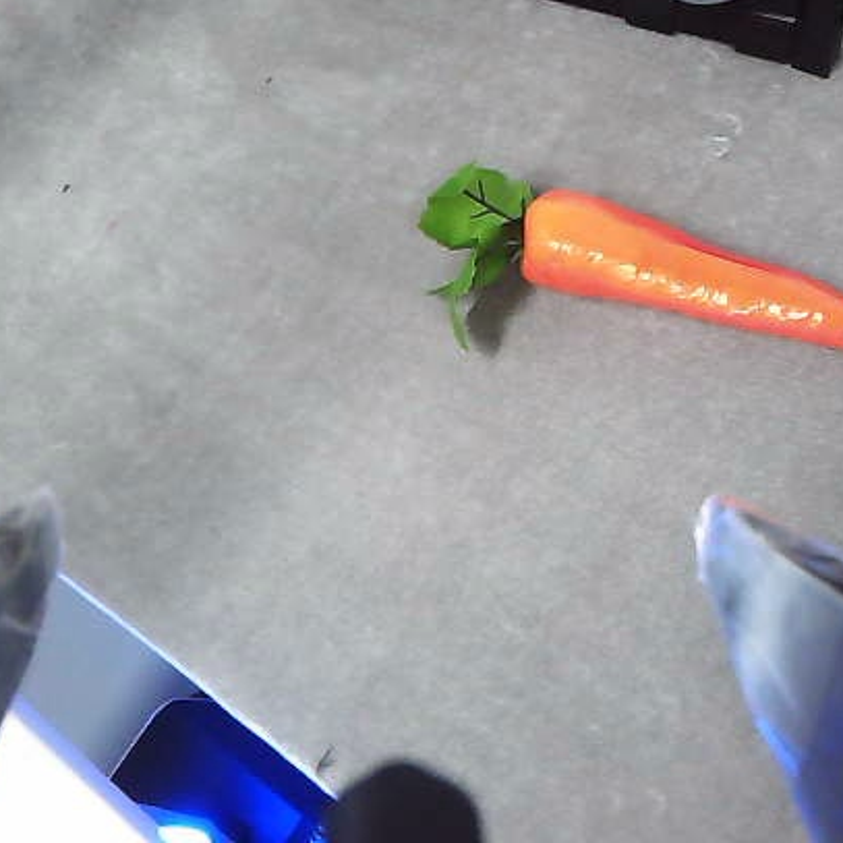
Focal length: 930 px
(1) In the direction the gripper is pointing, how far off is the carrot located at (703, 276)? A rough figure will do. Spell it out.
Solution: twenty-two centimetres
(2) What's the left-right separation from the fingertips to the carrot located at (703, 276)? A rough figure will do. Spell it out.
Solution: right: twelve centimetres
